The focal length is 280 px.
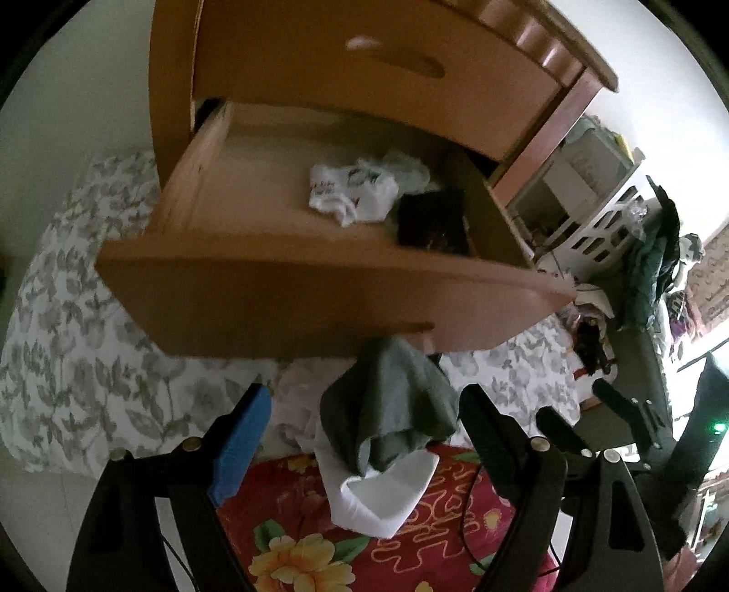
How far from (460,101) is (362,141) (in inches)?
6.89

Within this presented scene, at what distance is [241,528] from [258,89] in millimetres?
415

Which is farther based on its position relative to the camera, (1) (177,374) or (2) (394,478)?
(1) (177,374)

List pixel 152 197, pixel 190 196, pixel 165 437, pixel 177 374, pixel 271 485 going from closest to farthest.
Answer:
pixel 190 196
pixel 271 485
pixel 165 437
pixel 177 374
pixel 152 197

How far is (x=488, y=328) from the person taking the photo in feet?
0.82

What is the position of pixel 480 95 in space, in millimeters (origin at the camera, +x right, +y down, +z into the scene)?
(123, -227, 208)

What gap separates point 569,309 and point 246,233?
0.78m

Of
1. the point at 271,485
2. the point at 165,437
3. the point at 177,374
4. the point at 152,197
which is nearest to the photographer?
the point at 271,485

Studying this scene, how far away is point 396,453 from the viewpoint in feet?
0.70

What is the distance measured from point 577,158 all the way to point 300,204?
777 mm

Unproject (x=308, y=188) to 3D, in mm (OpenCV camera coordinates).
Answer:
(-62, -140, 289)

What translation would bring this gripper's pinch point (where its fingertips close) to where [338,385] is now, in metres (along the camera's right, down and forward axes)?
(-0.020, 0.026, 0.097)

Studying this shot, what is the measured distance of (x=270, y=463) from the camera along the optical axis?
11.09 inches

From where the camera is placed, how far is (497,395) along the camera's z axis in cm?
44.6

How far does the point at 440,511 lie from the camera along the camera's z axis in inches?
7.97

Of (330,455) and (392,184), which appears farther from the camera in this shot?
(392,184)

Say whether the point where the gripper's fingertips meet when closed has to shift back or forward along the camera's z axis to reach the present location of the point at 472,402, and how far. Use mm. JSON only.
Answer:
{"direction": "back", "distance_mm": 32}

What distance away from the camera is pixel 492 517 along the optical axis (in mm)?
204

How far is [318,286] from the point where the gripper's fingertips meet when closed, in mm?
57

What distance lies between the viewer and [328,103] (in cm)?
21.2

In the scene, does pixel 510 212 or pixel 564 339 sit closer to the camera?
pixel 564 339

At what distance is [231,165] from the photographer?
0.27m

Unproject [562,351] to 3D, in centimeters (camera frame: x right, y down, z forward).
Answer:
(50.0, 9.8, 56.8)

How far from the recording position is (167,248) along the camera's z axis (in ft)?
0.35

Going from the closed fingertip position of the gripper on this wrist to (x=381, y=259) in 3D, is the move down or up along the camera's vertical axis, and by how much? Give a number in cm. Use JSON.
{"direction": "up", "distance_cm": 6.2}

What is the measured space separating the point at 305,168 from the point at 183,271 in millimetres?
247

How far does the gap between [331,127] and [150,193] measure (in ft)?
1.28
